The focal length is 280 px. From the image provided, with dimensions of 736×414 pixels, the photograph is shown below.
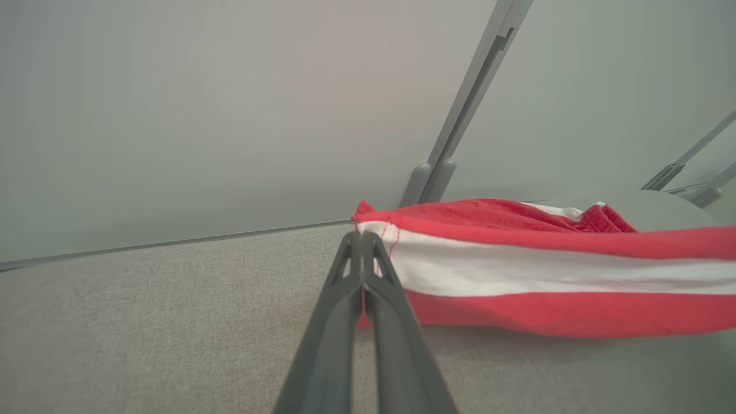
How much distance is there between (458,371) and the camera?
0.200m

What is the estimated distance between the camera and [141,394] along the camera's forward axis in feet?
0.505

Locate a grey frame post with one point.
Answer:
(459, 115)

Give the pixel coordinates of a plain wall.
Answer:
(200, 115)

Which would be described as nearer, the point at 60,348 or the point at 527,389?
the point at 60,348

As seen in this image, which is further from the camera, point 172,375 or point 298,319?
point 298,319

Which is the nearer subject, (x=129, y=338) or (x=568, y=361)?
(x=129, y=338)

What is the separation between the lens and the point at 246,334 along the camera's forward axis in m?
0.190

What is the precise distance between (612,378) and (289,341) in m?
0.260

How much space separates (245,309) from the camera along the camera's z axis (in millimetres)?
203

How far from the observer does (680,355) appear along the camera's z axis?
9.96 inches

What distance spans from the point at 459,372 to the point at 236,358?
15.2 centimetres

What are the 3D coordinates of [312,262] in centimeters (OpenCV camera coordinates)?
(-4.9, 3.6, 24.9)

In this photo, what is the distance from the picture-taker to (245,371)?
17.4 centimetres

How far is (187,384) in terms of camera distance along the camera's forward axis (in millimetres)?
162

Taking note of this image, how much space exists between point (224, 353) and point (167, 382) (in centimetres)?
3.3

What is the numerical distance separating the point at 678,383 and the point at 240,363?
1.207 feet

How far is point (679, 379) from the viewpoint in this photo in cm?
23.6

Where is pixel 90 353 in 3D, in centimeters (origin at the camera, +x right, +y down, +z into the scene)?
(-16.9, 8.1, 16.3)
